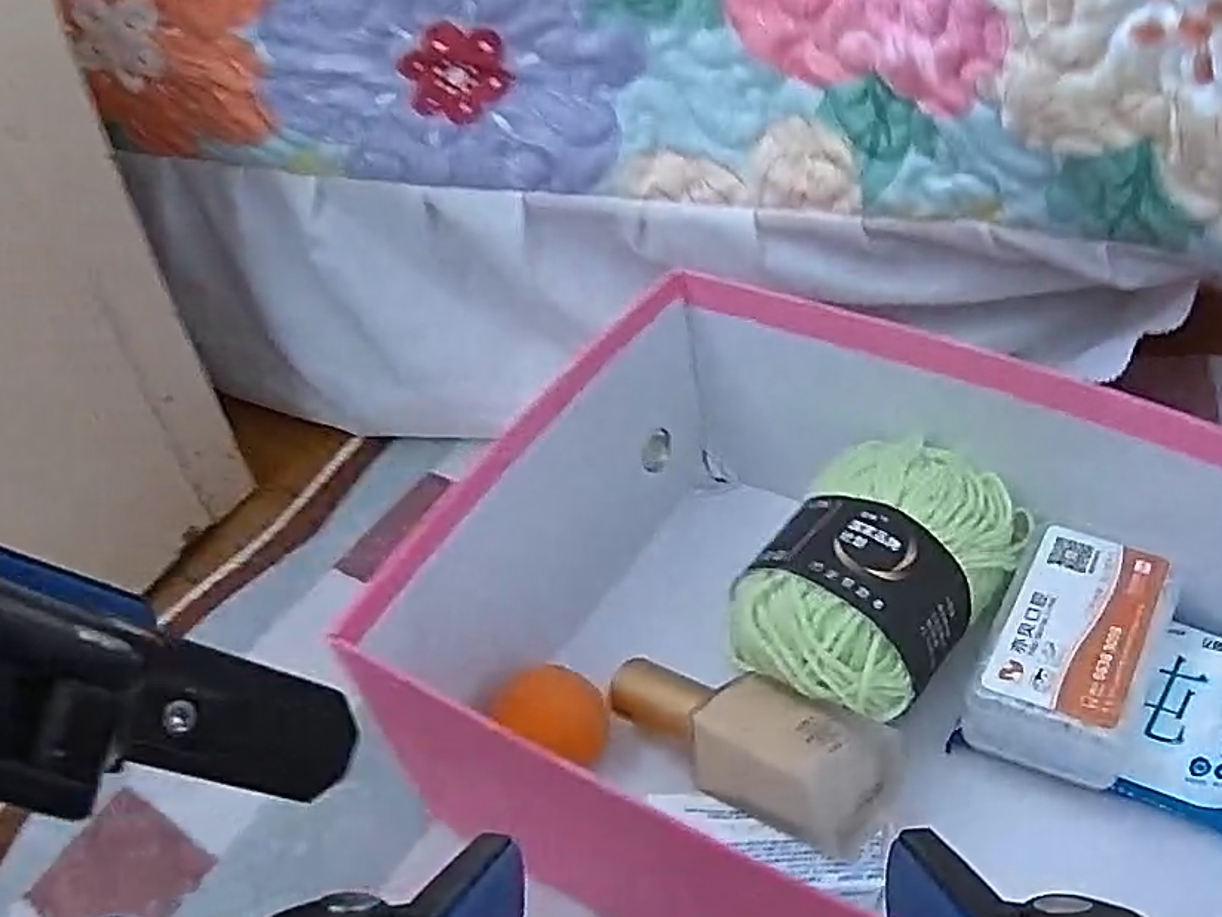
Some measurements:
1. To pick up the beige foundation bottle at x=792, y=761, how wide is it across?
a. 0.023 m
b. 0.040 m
b
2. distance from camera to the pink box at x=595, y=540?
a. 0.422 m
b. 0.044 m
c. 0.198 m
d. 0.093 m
a
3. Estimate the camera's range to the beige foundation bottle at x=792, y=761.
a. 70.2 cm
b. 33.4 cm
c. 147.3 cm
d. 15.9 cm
b
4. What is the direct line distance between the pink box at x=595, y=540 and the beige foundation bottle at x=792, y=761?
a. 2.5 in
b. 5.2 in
b
